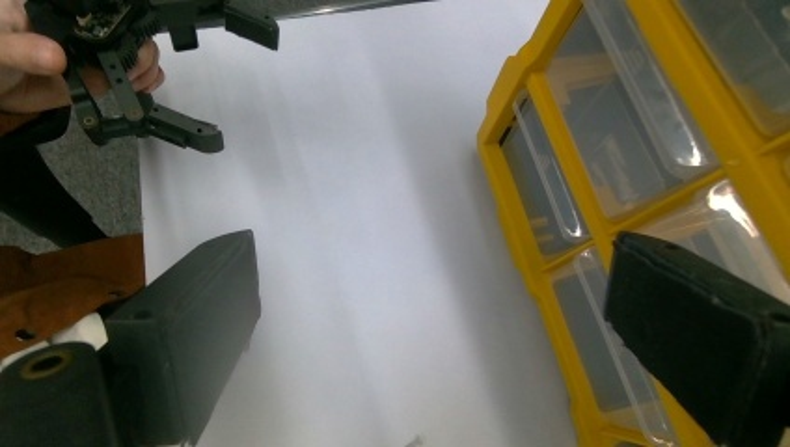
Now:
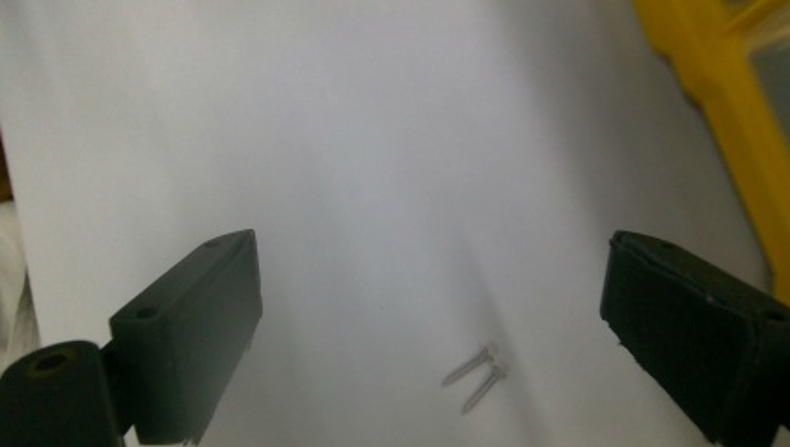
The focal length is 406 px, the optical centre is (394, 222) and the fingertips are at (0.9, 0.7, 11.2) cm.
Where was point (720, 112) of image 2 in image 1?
[544, 314]
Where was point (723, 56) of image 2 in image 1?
[542, 282]
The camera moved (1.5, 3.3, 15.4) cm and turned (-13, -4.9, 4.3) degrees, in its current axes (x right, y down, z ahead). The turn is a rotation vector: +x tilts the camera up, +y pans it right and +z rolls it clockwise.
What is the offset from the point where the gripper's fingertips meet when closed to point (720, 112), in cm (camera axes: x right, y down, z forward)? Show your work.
Match in image 1: (544, 314)
Lens distortion: small
Without the rotation = (544, 314) rotated by (13, 4.9, -4.3) degrees = (584, 209)
Parallax in x = 584 − 720 = -136 px
Pixels from centre = 584 − 394 = 190 px
Depth = (focal length × move right − pixels from centre × move ahead) / parallax = (406 × 1.5 − 190 × 15.4) / (-136) = (609 − 2926) / (-136) = -2317 / (-136) = 17.0 cm
Right of the camera ≈ 13.8 cm
Down from the camera ≈ -4.7 cm
Offset = (right, down, depth) − fingertips = (13.8, -4.7, 17.0) − (0.9, 0.7, 11.2) = (12.9, -5.4, 5.8) cm
Between the fingers? no
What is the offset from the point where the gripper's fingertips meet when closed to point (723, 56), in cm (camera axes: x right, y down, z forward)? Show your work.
Match in image 1: (542, 282)
Lens distortion: small
Without the rotation = (542, 282) rotated by (13, 4.9, -4.3) degrees = (583, 177)
Parallax in x = 583 − 723 = -140 px
Pixels from centre = 583 − 394 = 189 px
Depth = (focal length × move right − pixels from centre × move ahead) / parallax = (406 × 1.5 − 189 × 15.4) / (-140) = (609 − 2910.6) / (-140) = -2301.6 / (-140) = 16.4 cm
Right of the camera ≈ 13.5 cm
Down from the camera ≈ -6.8 cm
Offset = (right, down, depth) − fingertips = (13.5, -6.8, 16.4) − (0.9, 0.7, 11.2) = (12.6, -7.5, 5.2) cm
Between the fingers? no
